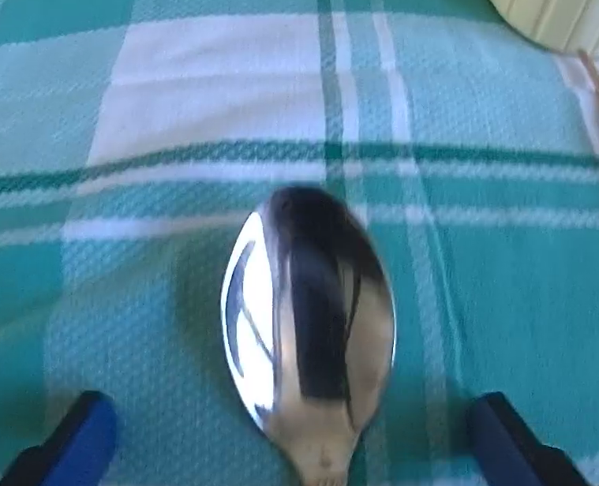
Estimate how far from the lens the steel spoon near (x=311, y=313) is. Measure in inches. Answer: 4.0 inches or so.
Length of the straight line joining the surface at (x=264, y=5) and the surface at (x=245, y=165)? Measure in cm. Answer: Somewhere around 8.2 centimetres.
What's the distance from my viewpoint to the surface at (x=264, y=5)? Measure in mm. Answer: It's 181 millimetres away.
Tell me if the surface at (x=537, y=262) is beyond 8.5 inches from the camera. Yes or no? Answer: no
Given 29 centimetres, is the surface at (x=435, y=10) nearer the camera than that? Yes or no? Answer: yes
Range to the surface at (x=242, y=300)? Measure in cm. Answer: I'd say 10.3 centimetres.
